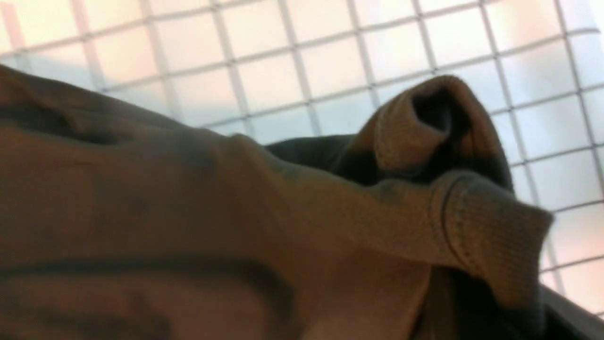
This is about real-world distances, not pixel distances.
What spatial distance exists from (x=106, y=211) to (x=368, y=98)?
19.0cm

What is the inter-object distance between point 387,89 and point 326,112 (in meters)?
0.045

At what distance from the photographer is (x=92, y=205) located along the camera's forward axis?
0.916ft

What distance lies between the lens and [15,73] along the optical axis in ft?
0.943

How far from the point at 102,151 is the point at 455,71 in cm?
24.2

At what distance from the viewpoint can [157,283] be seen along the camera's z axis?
271mm

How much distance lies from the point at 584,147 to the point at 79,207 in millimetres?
342

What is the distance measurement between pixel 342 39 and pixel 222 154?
11.5 cm

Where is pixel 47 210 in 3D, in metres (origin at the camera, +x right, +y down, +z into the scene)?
(-0.171, 0.021, 0.280)

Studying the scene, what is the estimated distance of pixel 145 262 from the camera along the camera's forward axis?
0.275 metres

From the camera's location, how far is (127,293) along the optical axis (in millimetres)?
272

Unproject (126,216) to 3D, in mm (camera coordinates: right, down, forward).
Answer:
(-119, 25, 278)

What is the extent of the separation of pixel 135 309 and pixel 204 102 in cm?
14.3

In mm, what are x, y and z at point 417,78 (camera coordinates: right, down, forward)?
(74, -69, 297)

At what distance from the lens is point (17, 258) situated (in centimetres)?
27.9

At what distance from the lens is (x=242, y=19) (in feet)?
0.971

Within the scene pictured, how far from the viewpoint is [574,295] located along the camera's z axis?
29.7cm

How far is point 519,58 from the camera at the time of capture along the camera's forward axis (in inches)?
11.70
